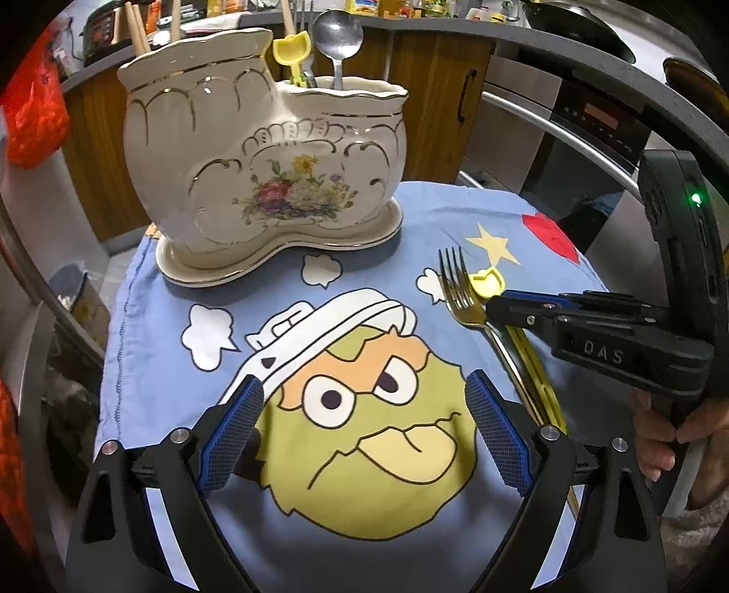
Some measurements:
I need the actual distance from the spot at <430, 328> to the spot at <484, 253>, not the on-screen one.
101 millimeters.

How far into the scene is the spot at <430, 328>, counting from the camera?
172 millimeters.

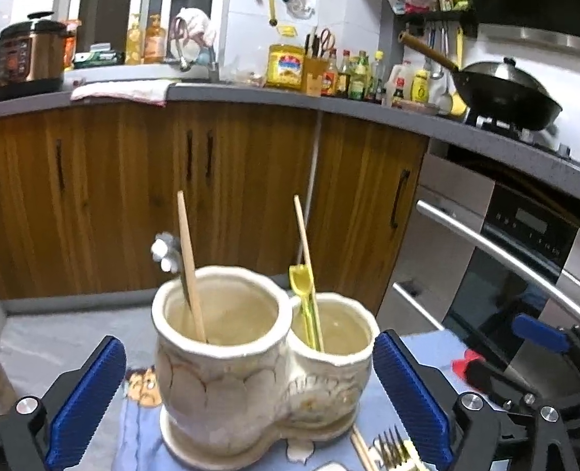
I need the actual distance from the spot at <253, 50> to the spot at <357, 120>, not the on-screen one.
789 millimeters.

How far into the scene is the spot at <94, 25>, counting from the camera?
1072 millimeters.

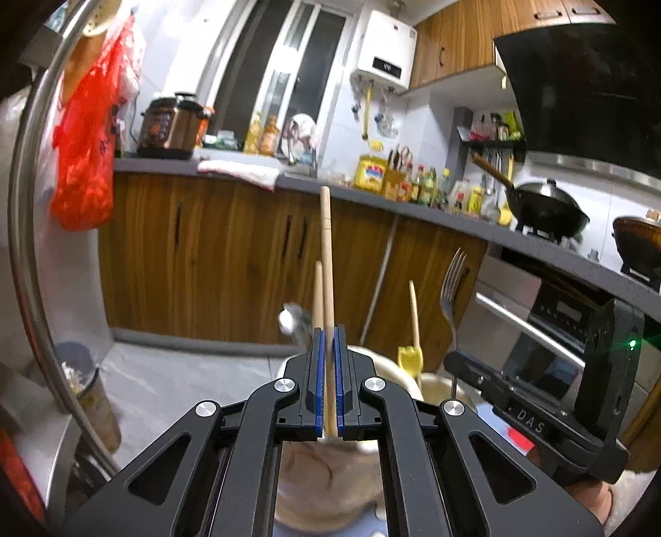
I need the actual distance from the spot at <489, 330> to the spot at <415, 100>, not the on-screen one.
1466 millimeters.

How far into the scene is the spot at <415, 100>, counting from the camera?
1303 millimeters.

